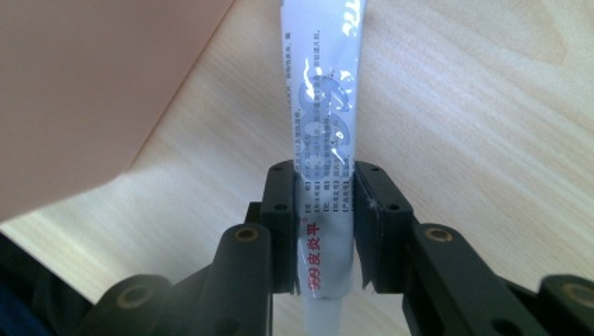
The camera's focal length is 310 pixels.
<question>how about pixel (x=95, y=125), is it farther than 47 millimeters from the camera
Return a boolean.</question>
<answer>true</answer>
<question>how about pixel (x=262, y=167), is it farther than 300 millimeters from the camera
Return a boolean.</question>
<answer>false</answer>
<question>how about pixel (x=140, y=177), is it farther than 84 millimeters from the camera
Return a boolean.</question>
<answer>true</answer>
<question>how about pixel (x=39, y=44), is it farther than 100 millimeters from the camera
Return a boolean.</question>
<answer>false</answer>
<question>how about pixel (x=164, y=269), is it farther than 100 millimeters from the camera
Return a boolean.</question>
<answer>true</answer>
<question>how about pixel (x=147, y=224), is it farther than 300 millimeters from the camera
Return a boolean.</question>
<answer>false</answer>
